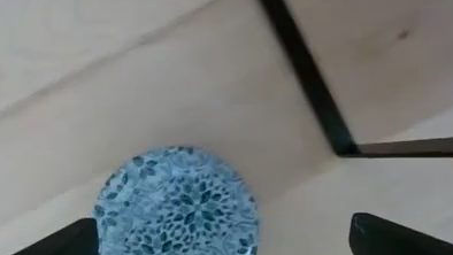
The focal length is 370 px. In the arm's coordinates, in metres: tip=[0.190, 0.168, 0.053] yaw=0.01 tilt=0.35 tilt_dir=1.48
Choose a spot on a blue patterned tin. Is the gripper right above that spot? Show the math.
Blue patterned tin: at (175, 229)
Going straight down, the gripper lands at: (211, 213)
Error right in the image ≈ -0.014 m
Error up in the image ≈ -0.006 m
Image right, in the arm's axes = (cos(yaw), sin(yaw)) = (cos(0.01), sin(0.01)) = (1.000, 0.010)
Image up, in the arm's axes = (-sin(yaw), cos(yaw)) = (-0.010, 1.000)
Move = error right × image right + error up × image up = -0.014 × (1.000, 0.010) + (-0.006) × (-0.010, 1.000) = (-0.014, -0.006) m
Target = tip + move = (0.190, 0.168) + (-0.014, -0.006) = (0.176, 0.162) m
Length of the move = √((-0.014)² + (-0.006)²) = 0.015 m
Lined up (within 0.02 m)? 0.015 < 0.02, so yes
